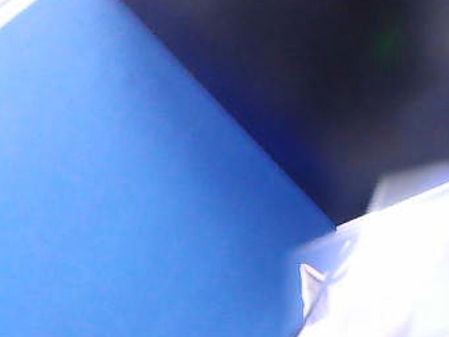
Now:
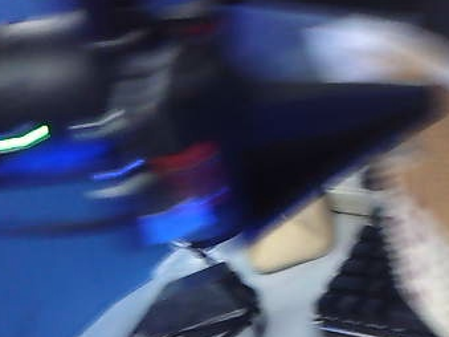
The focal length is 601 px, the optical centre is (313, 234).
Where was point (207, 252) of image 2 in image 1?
out of view
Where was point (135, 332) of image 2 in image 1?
out of view
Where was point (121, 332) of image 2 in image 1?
out of view
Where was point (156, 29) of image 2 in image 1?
moved
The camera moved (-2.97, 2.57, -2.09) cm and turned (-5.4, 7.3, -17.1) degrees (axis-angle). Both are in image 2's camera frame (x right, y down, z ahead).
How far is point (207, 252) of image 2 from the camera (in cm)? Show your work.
In image 1: out of view, so can't triangulate
Depth by eye ~ 58.7 cm
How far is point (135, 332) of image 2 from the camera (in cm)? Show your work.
In image 1: out of view, so can't triangulate
Depth by eye ~ 57.4 cm
